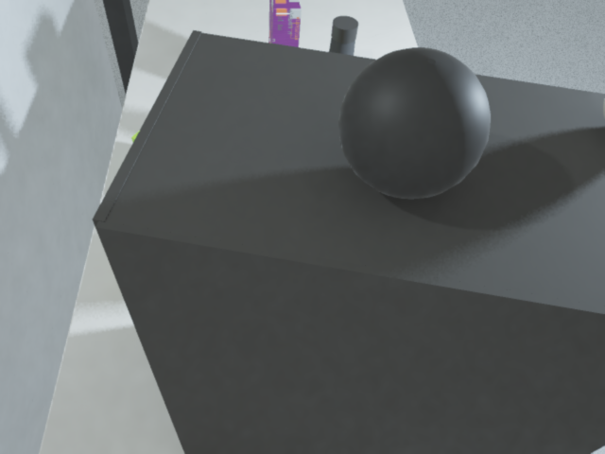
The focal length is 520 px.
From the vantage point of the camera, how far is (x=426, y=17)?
258.8 cm

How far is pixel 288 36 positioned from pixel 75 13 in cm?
78.5

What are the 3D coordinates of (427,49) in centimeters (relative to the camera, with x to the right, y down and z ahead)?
(5.3, -7.4, 22.0)

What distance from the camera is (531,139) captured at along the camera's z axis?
28.8cm

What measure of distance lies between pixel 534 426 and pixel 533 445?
3.5cm

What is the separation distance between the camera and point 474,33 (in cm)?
252.6

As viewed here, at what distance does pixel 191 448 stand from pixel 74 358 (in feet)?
0.570

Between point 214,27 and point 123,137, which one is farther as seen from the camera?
point 214,27

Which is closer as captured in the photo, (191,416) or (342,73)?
(342,73)

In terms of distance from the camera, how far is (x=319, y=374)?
31.6 centimetres

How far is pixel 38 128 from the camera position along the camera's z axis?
1049 millimetres

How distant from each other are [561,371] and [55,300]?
1102mm

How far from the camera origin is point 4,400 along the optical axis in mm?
908

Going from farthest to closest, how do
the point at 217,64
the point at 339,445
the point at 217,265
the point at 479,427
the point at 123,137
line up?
the point at 123,137 > the point at 339,445 > the point at 479,427 > the point at 217,64 > the point at 217,265

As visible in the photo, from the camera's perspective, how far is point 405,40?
100.0 cm

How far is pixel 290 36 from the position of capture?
0.735m

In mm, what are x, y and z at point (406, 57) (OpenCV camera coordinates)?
(43, -69, 214)
